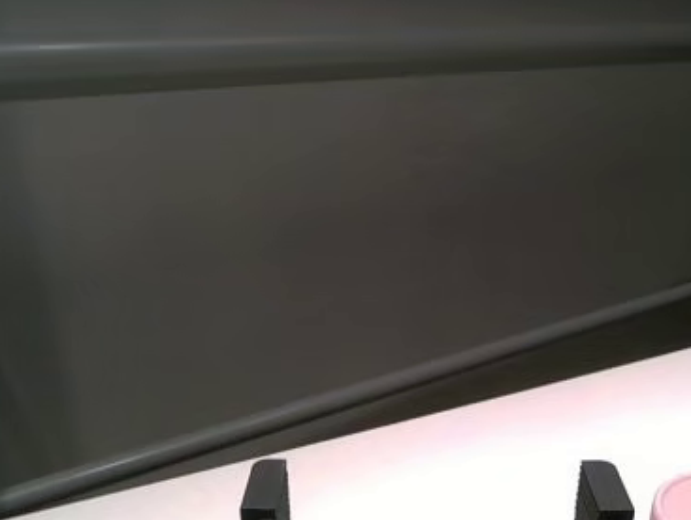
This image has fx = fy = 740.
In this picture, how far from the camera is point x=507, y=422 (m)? I'd estimate 0.453 m.
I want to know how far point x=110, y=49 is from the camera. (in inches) It's about 22.4 in away.
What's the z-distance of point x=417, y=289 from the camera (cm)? About 101.8 cm from the camera.
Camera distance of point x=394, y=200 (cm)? Roughly 96.8 cm.
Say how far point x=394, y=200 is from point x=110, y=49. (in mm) About 474 mm.
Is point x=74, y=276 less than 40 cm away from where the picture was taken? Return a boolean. False
